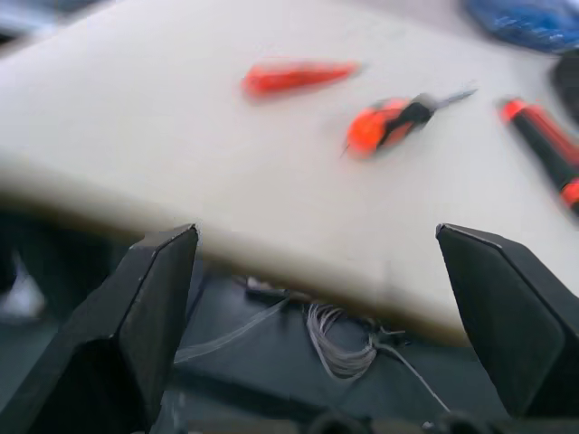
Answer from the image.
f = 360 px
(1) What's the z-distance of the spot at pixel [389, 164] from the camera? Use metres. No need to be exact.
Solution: 0.21 metres.
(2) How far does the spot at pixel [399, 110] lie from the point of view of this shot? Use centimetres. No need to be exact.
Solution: 22 centimetres.
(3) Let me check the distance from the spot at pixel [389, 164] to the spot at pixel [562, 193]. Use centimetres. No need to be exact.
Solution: 12 centimetres.
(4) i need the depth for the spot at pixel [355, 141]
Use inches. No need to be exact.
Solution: 8 inches.
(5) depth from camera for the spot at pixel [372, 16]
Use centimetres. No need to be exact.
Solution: 39 centimetres.
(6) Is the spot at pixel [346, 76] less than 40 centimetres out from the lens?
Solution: Yes.
